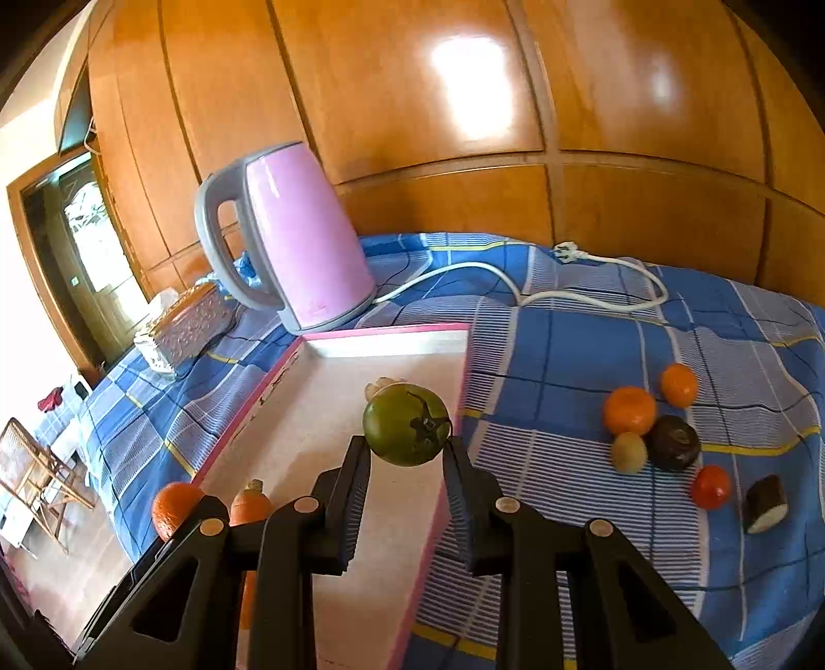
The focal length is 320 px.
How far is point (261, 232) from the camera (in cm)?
31.8
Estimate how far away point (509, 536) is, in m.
0.069
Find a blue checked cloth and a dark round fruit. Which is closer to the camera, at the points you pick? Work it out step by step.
Blue checked cloth: at (545, 364), depth: about 26.4 cm
Dark round fruit: at (408, 429), depth: about 10.9 cm
Compare the depths: 10.9 < 26.4
Answer: dark round fruit
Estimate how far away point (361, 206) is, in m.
0.517
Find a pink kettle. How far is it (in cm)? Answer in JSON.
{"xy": [302, 243], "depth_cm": 33.8}
